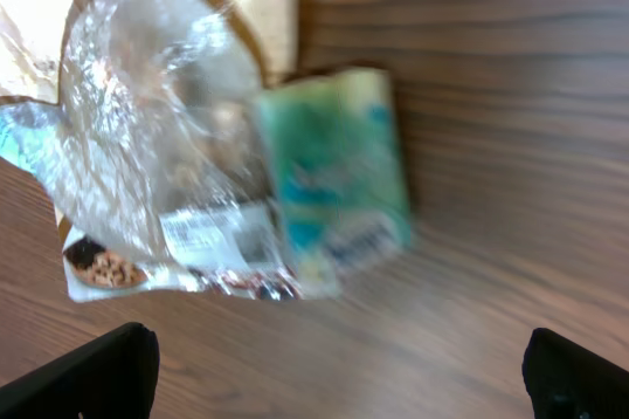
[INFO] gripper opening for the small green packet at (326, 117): 5.1 centimeters
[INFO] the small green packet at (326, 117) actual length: 7.6 centimeters
